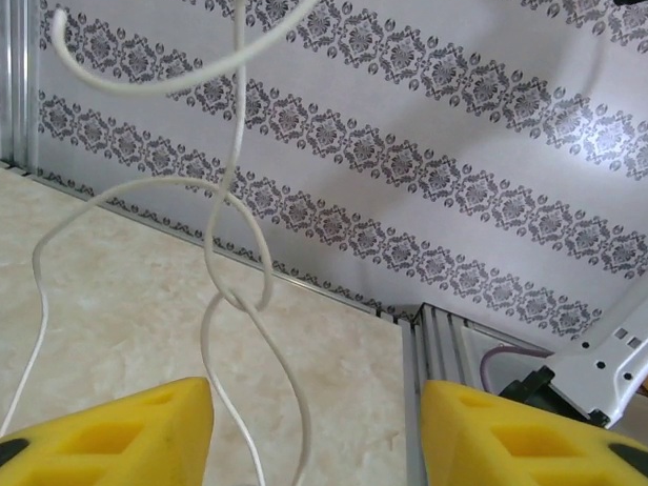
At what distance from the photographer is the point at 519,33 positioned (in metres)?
0.52

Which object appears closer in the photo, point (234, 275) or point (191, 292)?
point (191, 292)

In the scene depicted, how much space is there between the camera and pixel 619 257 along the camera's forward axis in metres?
0.62

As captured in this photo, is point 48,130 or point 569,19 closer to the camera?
point 569,19

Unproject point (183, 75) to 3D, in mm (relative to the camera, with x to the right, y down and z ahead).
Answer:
(-205, -245, 598)

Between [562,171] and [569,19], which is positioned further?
[562,171]

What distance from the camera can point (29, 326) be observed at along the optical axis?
0.40 metres

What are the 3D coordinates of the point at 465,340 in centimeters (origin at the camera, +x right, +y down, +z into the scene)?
(21.9, 15.1, 64.5)

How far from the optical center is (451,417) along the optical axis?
0.247ft

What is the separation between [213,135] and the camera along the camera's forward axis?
63.1cm

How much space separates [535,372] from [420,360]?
0.773ft

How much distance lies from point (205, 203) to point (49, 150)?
282 mm

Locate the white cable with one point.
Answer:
[238,300]

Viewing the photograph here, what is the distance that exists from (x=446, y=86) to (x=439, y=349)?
36.7cm

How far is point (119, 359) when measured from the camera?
40.1cm

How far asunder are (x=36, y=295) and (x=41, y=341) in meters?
0.08

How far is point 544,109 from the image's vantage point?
0.55 meters

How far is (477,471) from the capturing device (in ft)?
0.21
